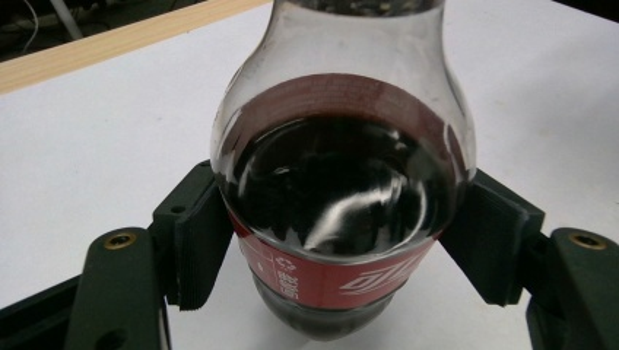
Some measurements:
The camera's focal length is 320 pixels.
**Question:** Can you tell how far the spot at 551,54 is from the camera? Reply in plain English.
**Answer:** That's 31.9 centimeters.

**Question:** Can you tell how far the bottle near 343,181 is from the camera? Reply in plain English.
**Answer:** That's 6.4 centimeters.

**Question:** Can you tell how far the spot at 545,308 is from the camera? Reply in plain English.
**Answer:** That's 6.7 centimeters.

